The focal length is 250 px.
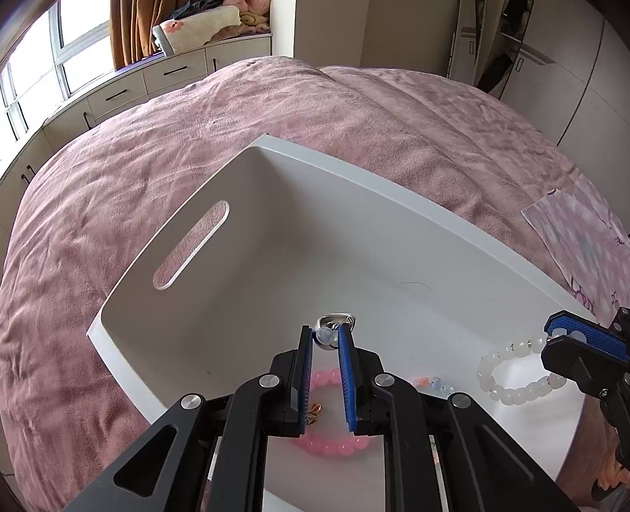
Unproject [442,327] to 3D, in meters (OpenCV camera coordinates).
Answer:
(0.111, 0.061, 0.192)

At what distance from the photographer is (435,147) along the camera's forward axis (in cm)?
27.6

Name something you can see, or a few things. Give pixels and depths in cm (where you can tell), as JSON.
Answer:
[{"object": "white bead bracelet", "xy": [511, 391]}, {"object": "white bin", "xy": [253, 160], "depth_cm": 17.1}, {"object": "Hello Kitty pillow", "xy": [585, 229]}, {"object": "silver ring", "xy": [337, 319]}, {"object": "pink bead bracelet", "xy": [330, 447]}, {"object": "colourful bead bracelet", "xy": [433, 383]}]

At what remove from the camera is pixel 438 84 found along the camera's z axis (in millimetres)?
639

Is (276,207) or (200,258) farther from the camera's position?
(276,207)

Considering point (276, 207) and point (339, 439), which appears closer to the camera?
point (339, 439)

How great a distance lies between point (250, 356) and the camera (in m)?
0.188

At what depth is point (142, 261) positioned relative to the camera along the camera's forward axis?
128 millimetres

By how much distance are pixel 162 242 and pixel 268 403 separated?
120 mm

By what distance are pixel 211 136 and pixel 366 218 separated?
0.960 feet

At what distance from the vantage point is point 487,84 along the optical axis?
1.439 meters

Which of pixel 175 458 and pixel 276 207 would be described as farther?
pixel 276 207

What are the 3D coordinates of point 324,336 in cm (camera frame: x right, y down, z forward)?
(0.4, 3.9, 11.7)

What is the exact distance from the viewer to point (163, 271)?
8.43 inches

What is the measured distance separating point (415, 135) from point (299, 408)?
32.3 cm

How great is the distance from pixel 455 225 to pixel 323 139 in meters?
0.204

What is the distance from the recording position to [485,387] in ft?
0.534

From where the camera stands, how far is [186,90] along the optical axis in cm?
42.2
